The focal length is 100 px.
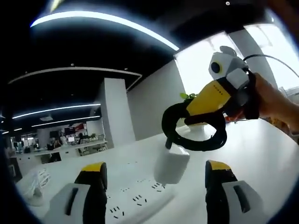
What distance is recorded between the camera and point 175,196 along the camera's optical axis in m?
0.138

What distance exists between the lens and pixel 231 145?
0.271 m

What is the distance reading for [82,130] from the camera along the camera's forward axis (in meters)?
4.006

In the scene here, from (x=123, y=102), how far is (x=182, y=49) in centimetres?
226.8

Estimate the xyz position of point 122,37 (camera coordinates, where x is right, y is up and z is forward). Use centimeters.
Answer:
(-67.9, 171.3, 149.4)

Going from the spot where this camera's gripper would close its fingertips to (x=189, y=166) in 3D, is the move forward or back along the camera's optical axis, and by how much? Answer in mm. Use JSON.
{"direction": "forward", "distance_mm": 122}

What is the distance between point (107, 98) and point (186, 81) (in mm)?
2144

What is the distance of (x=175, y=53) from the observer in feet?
7.541

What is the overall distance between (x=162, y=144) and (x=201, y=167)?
1.434 feet

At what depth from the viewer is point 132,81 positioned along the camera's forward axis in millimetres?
3314

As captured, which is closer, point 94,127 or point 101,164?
point 101,164

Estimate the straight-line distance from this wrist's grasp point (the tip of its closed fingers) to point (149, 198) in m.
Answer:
0.105

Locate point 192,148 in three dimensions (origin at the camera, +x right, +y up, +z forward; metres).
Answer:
(0.052, -0.041, 0.123)

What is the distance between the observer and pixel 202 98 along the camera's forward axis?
9.3cm

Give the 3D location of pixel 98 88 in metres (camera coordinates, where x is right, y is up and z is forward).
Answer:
(-1.909, 0.994, 2.926)

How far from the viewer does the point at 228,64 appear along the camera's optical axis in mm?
114

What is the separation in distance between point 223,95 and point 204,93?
0.021 m

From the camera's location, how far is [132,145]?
0.838m

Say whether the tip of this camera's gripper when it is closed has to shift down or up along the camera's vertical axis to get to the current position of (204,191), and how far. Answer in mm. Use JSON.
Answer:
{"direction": "down", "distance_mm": 84}

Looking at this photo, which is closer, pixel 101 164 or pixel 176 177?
pixel 101 164

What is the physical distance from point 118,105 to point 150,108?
3.228 feet

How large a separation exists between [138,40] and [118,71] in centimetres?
110.3

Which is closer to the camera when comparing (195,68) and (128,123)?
(195,68)

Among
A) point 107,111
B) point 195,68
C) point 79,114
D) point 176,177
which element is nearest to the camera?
point 176,177

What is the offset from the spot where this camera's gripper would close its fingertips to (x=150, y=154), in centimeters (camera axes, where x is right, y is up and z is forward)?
(-1.4, -13.0, 33.6)

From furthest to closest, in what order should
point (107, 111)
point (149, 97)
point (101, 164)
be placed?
point (149, 97) → point (107, 111) → point (101, 164)

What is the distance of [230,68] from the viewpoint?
113mm
